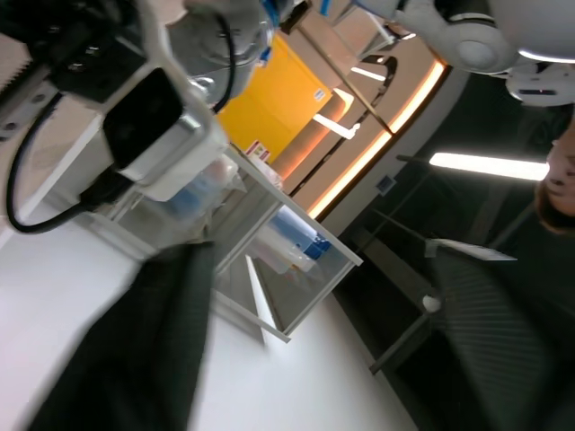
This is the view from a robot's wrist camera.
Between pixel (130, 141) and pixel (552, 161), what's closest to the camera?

pixel (130, 141)

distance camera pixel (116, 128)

about 6.3 inches

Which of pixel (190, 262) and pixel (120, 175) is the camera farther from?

pixel (120, 175)

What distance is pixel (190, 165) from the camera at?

about 6.7 inches

